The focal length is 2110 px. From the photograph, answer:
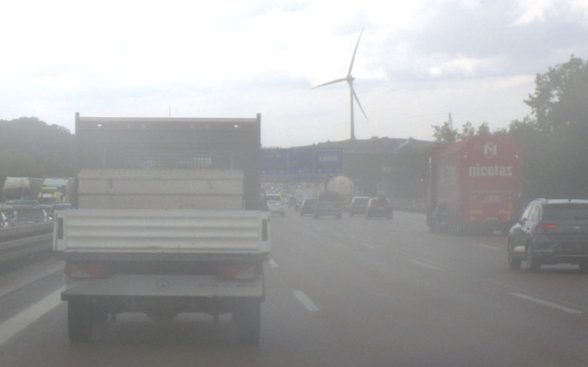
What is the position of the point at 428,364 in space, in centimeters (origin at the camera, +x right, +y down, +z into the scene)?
(124, 166, 1949)

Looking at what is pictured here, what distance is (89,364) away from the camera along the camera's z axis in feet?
61.9

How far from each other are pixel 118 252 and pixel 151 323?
1299 millimetres

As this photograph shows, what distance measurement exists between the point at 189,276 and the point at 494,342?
3475mm

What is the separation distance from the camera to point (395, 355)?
20.4 meters

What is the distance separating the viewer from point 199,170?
2114cm

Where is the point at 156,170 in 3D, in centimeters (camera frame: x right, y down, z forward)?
(-139, -13, 2130)

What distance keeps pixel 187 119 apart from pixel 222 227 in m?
2.95

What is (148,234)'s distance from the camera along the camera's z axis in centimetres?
1863

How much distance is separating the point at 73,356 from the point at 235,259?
176cm

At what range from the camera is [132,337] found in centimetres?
1886

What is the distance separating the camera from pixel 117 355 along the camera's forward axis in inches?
780

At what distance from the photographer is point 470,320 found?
87.4ft

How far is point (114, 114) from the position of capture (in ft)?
70.1

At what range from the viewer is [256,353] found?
66.8ft

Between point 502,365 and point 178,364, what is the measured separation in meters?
2.99

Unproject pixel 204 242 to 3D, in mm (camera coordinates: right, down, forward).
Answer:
(-792, 517, 18705)
